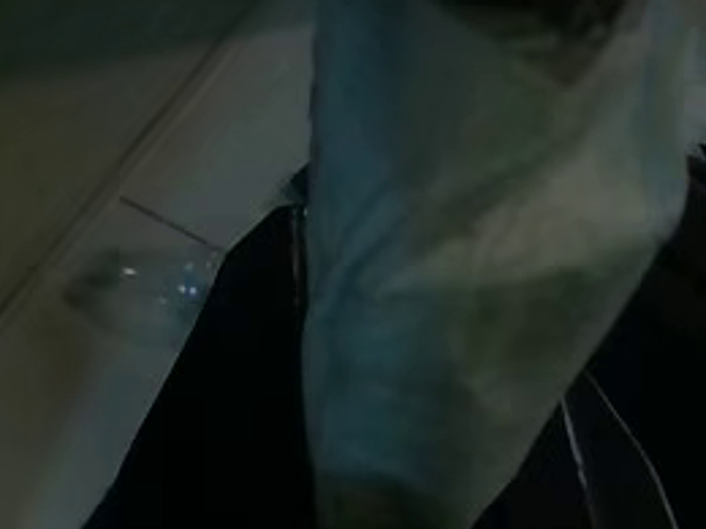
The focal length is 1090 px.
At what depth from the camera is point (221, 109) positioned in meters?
0.925

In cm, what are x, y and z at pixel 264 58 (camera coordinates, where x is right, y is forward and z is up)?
(-7.9, 95.5, 18.4)

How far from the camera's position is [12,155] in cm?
89.9

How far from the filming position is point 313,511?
0.215 ft

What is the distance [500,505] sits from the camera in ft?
0.230

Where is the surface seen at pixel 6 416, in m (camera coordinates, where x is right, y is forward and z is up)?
(-0.258, 0.809, -0.113)

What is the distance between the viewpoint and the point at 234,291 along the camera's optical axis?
0.076 meters

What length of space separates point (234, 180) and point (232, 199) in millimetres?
18

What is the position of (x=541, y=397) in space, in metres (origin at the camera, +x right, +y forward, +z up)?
(0.010, 0.060, -0.007)

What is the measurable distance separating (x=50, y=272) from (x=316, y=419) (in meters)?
0.827

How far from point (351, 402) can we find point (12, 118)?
3.004 ft

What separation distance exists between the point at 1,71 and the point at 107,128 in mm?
120

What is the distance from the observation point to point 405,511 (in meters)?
0.064

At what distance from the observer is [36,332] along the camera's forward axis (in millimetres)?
834

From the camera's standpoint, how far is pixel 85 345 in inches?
32.73

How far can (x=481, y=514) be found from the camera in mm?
67

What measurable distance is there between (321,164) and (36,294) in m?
0.827

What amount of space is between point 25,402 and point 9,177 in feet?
0.642
